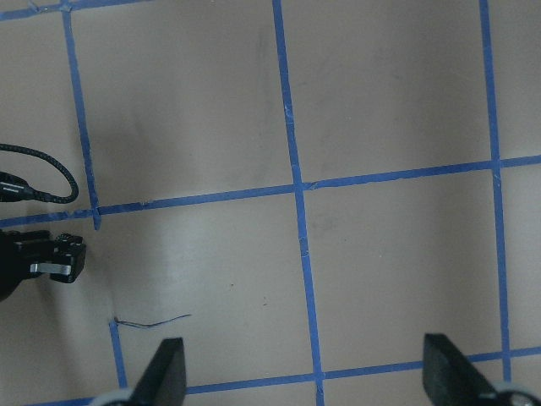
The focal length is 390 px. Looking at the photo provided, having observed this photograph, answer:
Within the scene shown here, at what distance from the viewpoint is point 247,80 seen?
0.460 meters

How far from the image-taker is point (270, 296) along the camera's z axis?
0.487 m

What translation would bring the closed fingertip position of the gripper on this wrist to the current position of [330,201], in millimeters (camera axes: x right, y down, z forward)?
(59, -59, 315)

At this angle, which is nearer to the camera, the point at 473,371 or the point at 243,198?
the point at 473,371

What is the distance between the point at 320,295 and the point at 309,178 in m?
0.145

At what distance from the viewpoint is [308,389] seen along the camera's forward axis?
0.499 meters

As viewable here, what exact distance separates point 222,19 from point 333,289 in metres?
0.346

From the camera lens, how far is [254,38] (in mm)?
455

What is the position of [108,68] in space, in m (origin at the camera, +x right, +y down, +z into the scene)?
(-0.191, -0.158, 0.458)

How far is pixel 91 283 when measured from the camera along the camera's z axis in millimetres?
485

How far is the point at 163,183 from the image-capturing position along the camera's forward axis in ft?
1.549

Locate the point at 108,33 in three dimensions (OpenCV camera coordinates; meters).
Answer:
(-0.189, -0.196, 0.454)

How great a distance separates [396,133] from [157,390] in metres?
0.421

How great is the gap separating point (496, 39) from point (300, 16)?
0.755ft

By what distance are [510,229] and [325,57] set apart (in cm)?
30.5

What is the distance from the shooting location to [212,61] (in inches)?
18.02

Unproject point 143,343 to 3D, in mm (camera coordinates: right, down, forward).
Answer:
(-162, 176, 493)

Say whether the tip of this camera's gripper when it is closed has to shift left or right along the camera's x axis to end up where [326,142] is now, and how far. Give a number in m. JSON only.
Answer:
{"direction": "right", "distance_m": 0.053}

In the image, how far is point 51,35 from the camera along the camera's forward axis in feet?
1.490

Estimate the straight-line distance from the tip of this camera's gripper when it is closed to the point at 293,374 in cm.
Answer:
37.3

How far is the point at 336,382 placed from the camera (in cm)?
49.8

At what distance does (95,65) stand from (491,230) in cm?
51.2

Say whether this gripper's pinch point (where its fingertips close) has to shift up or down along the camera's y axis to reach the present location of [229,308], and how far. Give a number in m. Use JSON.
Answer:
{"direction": "down", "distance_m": 0.073}

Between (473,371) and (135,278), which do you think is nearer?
(473,371)

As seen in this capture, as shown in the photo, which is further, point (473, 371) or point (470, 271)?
point (470, 271)
